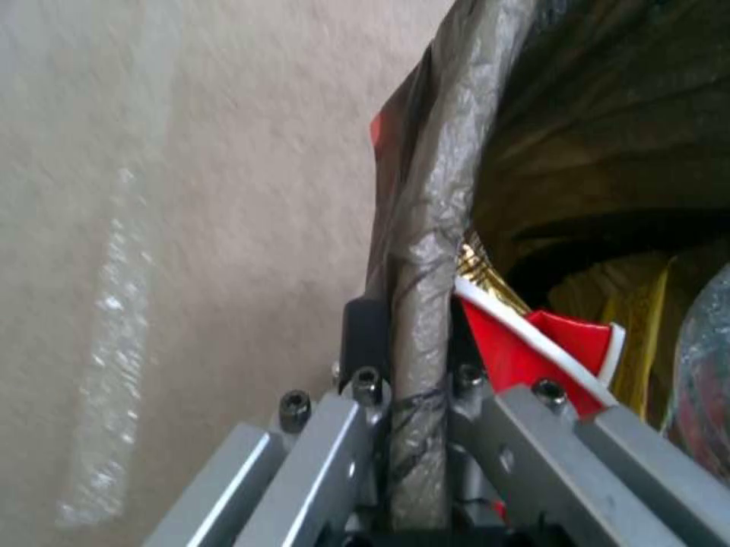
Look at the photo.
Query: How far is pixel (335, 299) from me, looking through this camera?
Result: 43.9 centimetres.
